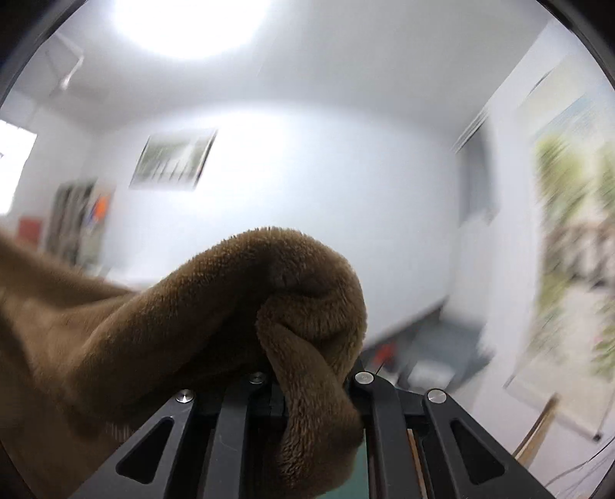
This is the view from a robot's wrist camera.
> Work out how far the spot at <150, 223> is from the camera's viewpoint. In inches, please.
Estimated at 92.1 inches.
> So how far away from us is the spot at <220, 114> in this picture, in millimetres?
2309 millimetres or so.
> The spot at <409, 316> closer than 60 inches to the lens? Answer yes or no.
No.
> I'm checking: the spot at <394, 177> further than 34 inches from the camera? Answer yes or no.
Yes.
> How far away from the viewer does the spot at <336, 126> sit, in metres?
2.203 metres from the camera.
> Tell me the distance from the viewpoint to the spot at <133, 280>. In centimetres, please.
I'd say 203.8 centimetres.
